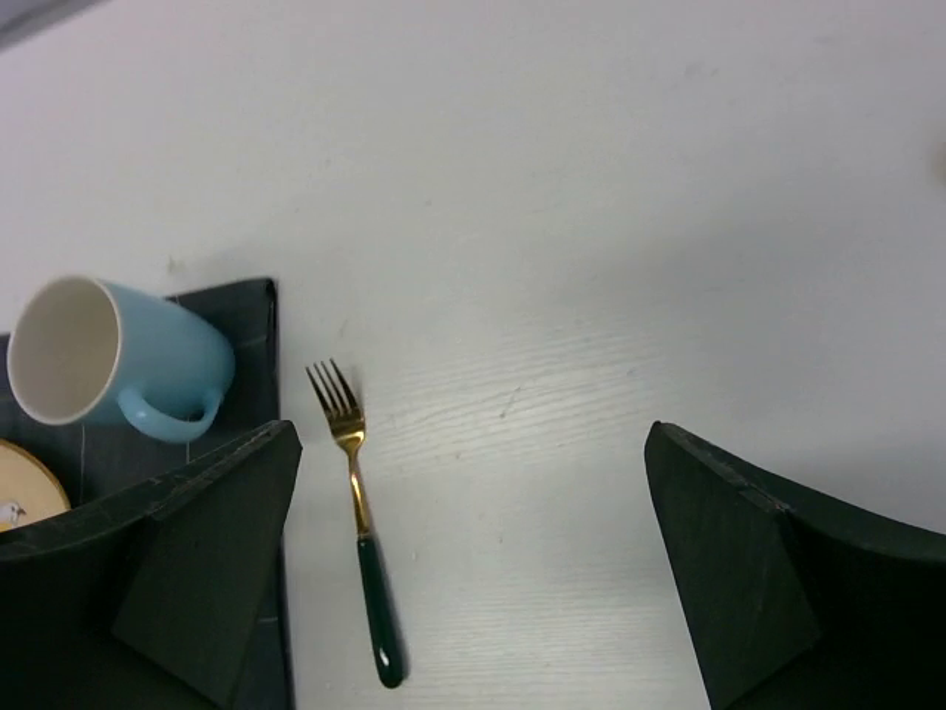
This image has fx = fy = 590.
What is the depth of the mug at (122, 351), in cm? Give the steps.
Physical size ≈ 7.2 cm
Opposite edges: (108, 422), (135, 290)
Size in pixels = √((135 - 108)² + (422 - 290)²) = 135 px
Distance = focal length × physical size / size in pixels = 590 × 7.2 / 135 = 31.5 cm
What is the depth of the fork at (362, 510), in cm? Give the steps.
Physical size ≈ 18.3 cm
Opposite edges: (330, 372), (403, 680)
Size in pixels = √((403 - 330)² + (680 - 372)²) = 317 px
Distance = focal length × physical size / size in pixels = 590 × 18.3 / 317 = 34.1 cm
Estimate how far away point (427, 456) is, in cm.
34.1
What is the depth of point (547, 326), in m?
0.329
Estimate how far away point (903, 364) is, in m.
0.272
